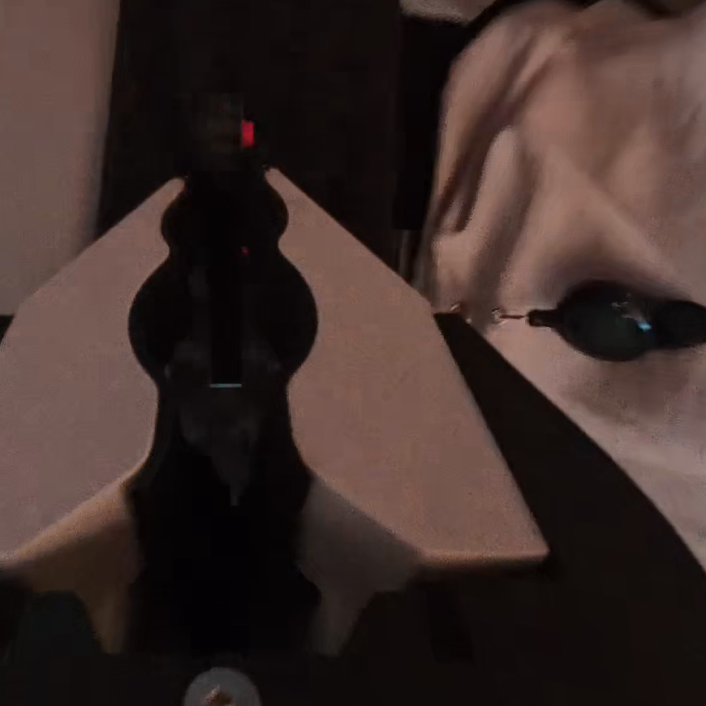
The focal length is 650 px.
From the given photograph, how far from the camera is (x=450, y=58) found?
0.366 metres

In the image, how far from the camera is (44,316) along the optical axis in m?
0.089

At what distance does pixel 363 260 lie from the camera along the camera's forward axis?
0.356 feet

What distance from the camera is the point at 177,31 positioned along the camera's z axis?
0.599 feet

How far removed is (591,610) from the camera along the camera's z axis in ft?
0.229

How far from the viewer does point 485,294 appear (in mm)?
310

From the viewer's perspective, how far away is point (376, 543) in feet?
0.235

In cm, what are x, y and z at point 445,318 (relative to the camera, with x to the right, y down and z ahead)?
(1.3, -0.6, 10.2)

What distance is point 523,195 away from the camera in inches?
12.34

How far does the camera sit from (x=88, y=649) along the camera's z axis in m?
0.058
